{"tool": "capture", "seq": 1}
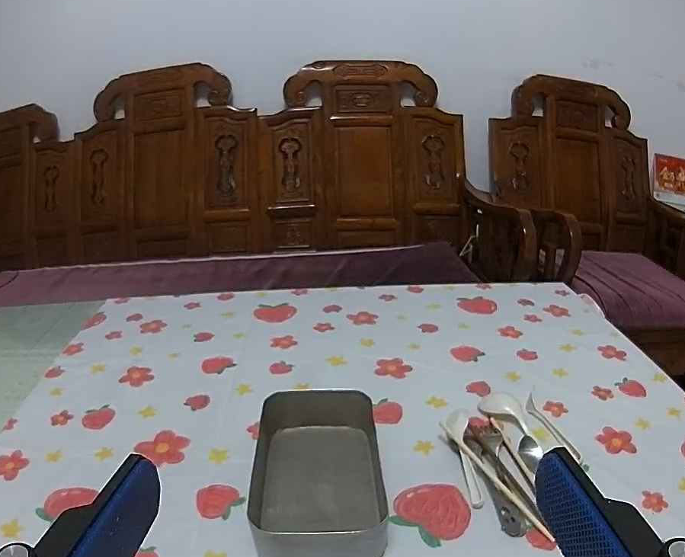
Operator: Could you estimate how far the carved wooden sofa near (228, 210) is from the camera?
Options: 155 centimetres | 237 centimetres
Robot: 155 centimetres
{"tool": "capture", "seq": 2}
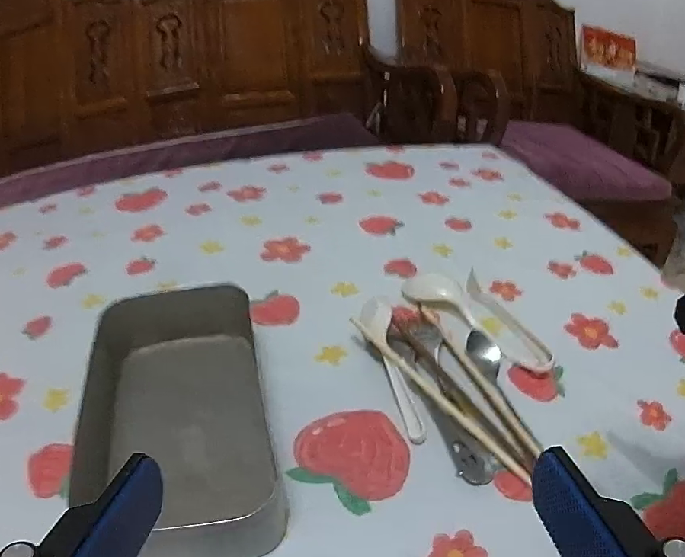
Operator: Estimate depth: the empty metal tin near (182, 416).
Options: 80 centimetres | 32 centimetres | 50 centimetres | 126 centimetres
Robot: 32 centimetres
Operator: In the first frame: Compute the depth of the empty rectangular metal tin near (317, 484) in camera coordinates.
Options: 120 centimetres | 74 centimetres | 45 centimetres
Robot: 45 centimetres
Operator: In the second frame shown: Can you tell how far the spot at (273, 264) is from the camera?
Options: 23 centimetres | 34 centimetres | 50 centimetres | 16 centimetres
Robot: 50 centimetres
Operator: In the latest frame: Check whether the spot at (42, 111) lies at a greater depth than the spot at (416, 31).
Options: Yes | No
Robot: No
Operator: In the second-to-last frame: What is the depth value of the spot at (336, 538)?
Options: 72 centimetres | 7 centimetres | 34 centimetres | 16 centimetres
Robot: 34 centimetres
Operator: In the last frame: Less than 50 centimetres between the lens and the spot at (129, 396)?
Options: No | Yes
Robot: Yes
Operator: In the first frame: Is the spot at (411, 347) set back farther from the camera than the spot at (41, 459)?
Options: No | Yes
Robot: Yes
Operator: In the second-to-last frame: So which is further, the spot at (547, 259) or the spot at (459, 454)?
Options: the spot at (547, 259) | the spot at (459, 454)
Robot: the spot at (547, 259)
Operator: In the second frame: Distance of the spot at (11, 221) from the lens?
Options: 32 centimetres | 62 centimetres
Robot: 62 centimetres
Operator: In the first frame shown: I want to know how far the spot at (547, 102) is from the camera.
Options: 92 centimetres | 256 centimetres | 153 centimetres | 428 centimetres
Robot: 153 centimetres
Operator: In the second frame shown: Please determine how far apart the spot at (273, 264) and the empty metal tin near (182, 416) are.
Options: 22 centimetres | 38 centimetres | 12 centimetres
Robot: 22 centimetres
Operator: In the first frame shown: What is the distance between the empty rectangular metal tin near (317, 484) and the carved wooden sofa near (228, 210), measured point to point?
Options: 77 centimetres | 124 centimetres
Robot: 124 centimetres
